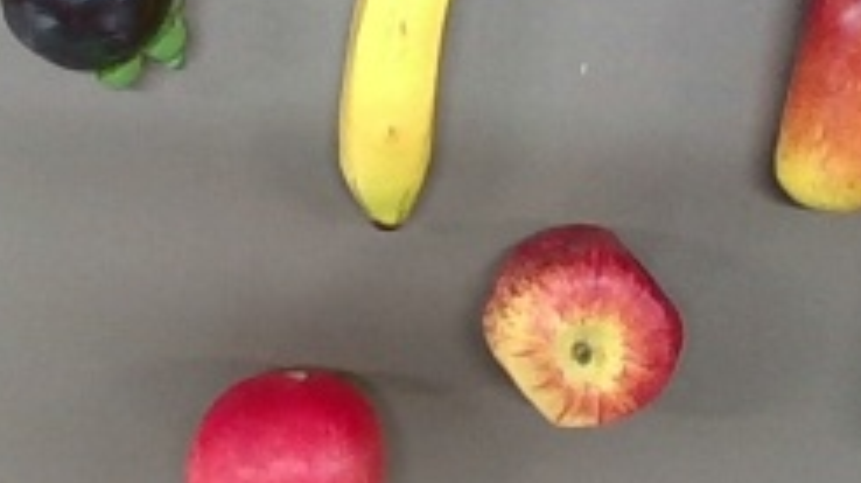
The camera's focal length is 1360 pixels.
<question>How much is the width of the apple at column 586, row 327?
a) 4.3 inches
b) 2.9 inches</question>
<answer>b) 2.9 inches</answer>
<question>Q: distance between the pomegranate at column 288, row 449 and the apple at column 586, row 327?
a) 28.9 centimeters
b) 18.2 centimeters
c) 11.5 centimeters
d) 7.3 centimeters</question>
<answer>c) 11.5 centimeters</answer>
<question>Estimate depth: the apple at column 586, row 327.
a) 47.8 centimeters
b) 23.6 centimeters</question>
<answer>a) 47.8 centimeters</answer>
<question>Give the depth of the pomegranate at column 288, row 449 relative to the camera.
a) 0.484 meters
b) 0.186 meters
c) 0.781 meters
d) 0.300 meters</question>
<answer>a) 0.484 meters</answer>
